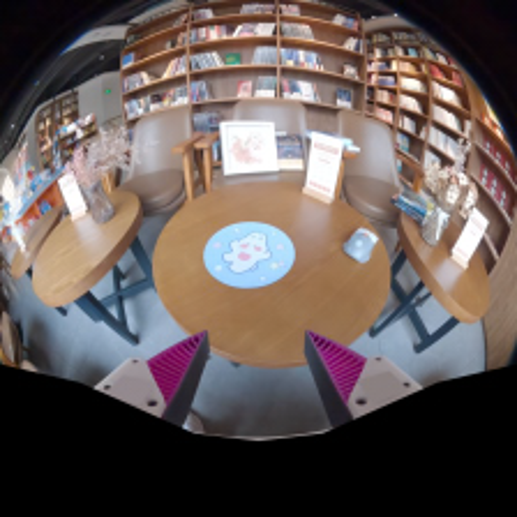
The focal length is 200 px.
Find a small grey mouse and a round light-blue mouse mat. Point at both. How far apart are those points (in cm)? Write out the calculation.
Small grey mouse: pixel (361, 243), depth: about 42.5 cm
Round light-blue mouse mat: pixel (248, 252), depth: about 44.8 cm
Gap across the image: about 26.1 cm
Depth gap = 44.8 - 42.5 = 2.3 cm
Total distance = sqrt(gap across the image^2 + depth gap^2) = sqrt(26.1^2 + 2.3^2) = 26.2 cm
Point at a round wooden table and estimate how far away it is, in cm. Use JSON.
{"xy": [289, 312], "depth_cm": 34.9}
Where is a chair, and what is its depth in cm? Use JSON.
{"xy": [278, 116], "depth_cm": 95.6}
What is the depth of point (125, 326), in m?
0.72
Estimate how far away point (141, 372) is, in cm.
7.8
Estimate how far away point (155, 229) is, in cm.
139.5
